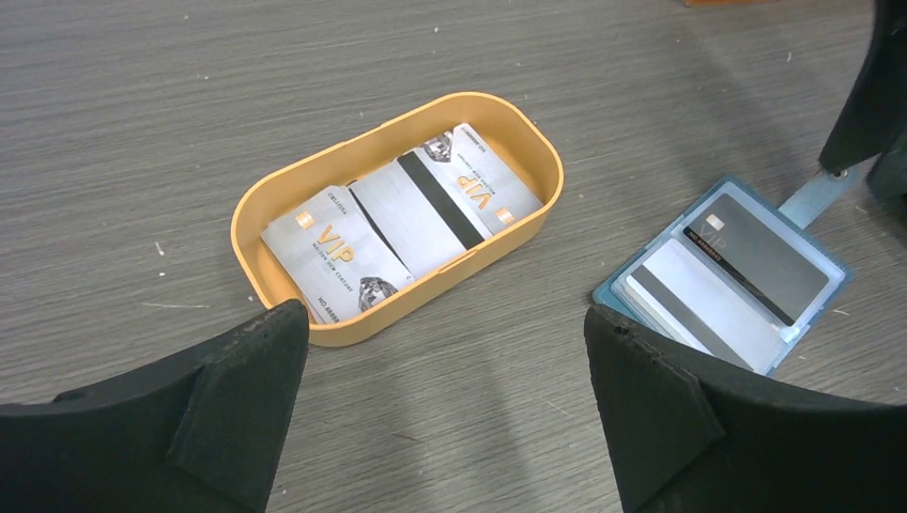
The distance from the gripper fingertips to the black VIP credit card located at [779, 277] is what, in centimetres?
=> Approx. 25.6 centimetres.
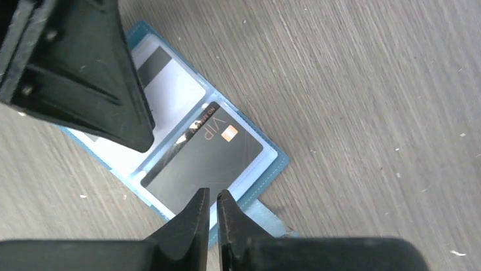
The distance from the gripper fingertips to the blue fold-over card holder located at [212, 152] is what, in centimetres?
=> Approx. 7.1 centimetres.
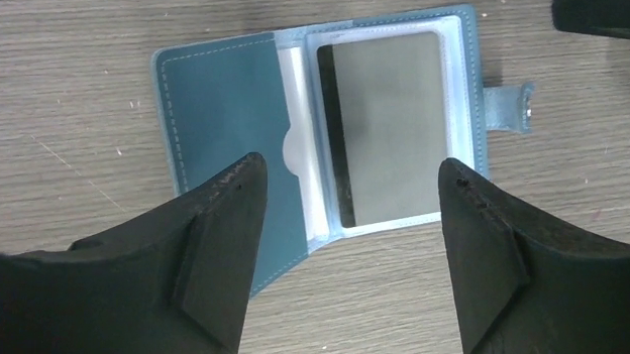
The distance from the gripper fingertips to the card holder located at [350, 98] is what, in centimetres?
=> Approx. 5.0 centimetres.
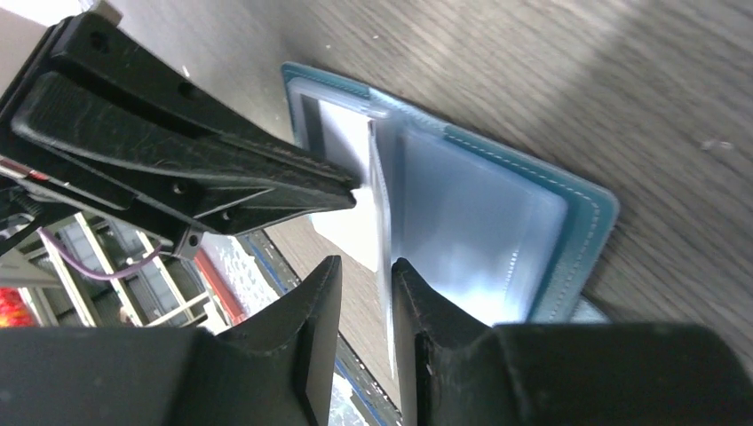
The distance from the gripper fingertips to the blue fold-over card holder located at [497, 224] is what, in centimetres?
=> Approx. 5.3 centimetres.
